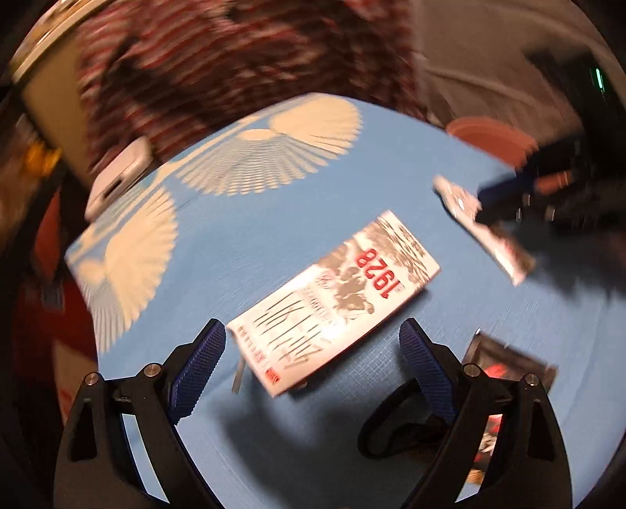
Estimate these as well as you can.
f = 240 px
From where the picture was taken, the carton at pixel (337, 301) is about 12.5 cm away.
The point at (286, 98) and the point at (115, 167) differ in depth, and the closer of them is the point at (115, 167).
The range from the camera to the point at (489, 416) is 4.5 cm.
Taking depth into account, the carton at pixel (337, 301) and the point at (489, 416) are 9.3 cm apart.
